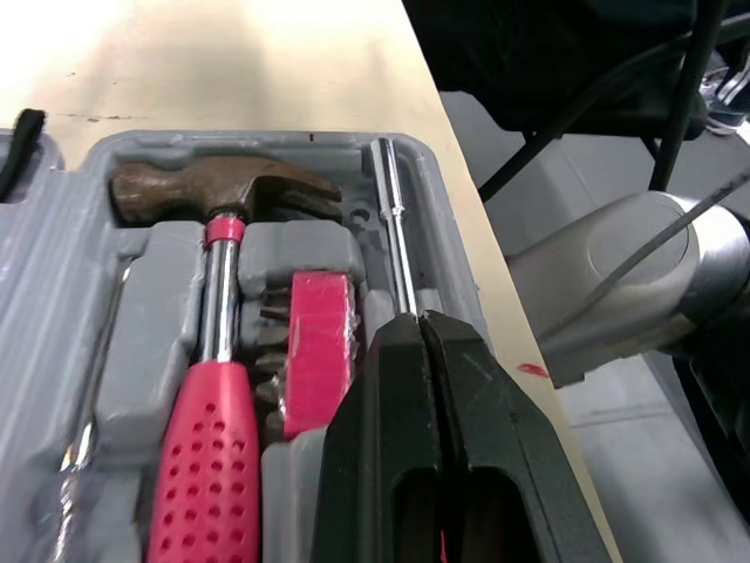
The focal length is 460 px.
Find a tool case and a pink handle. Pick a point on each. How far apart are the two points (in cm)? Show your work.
Tool case: at (66, 241), depth ≈ 13.1 cm
Pink handle: at (206, 501), depth ≈ 9.5 cm
Gap in the image plane ≈ 7.9 cm
Depth gap = 13.1 - 9.5 = 3.6 cm
Total distance = √(gap in the image plane² + depth gap²) = √(7.9² + 3.6²) = 8.7 cm
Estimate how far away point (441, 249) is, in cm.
14.5
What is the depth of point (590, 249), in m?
0.280
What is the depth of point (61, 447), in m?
0.103
